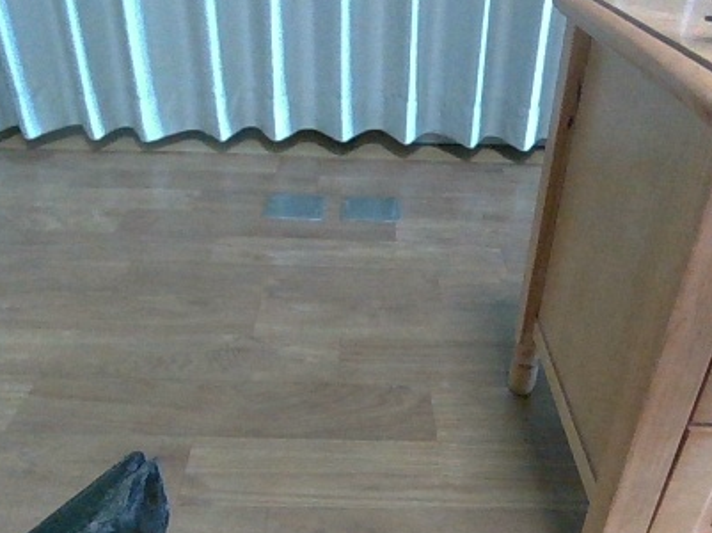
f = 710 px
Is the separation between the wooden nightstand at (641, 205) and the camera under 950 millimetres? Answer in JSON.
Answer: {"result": true}
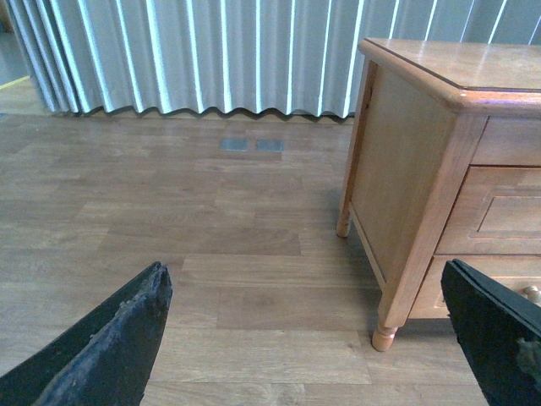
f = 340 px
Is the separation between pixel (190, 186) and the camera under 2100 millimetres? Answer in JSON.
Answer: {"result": true}
